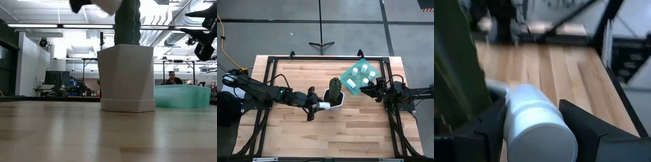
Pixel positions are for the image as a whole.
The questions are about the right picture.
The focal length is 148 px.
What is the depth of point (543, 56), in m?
0.543
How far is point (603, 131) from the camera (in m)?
0.062
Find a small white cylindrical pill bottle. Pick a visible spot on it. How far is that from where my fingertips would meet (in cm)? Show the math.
Where the fingertips would meet: pixel (535, 107), depth ~ 11.0 cm
Small white cylindrical pill bottle: pixel (535, 123), depth ~ 7.5 cm
Forward = object depth - fingertip depth = 7.5 - 11.0 = -3.5 cm
Right of the fingertips ~ -0.3 cm
Down from the fingertips ~ 0.2 cm
Total distance = sqrt(forward**2 + right**2 + down**2) = sqrt((-3.5)**2 + (-0.3)**2 + 0.2**2) = 3.5 cm
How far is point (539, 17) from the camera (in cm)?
287.0
